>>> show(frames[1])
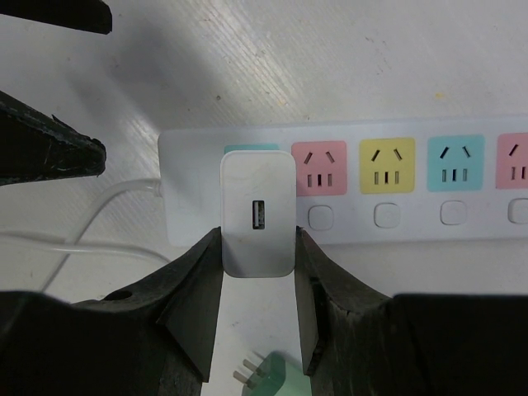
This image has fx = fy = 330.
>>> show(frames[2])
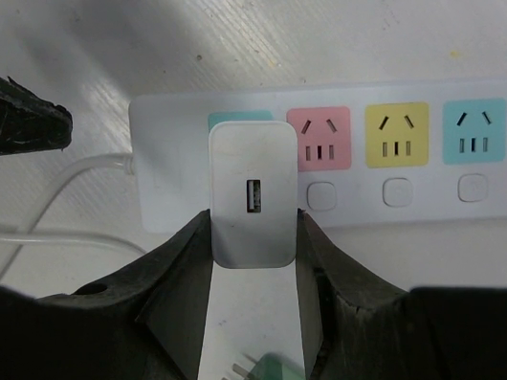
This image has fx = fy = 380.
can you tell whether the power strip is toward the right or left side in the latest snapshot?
right
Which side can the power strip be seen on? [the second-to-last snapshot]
right
